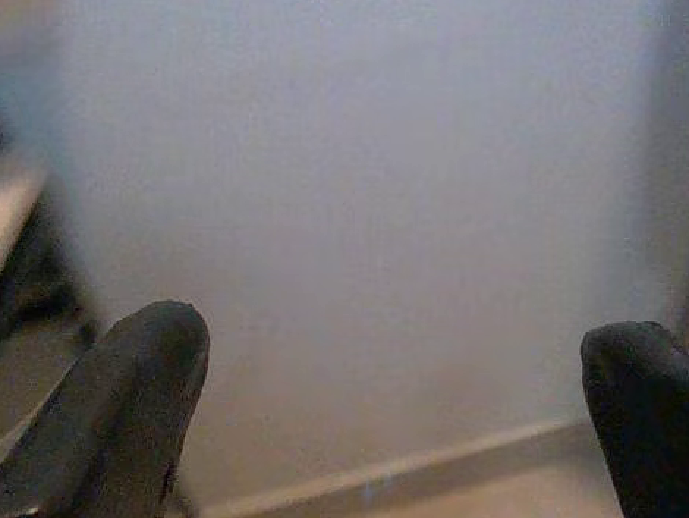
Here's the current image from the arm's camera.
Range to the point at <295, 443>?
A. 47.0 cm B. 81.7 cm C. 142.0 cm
B.
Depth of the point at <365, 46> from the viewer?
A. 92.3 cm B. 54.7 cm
B.
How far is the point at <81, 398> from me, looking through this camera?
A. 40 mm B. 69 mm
B.
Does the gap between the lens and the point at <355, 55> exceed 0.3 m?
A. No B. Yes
B.
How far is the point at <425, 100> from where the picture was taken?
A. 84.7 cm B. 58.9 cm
B.
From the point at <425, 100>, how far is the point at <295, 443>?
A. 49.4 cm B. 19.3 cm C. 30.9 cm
A.
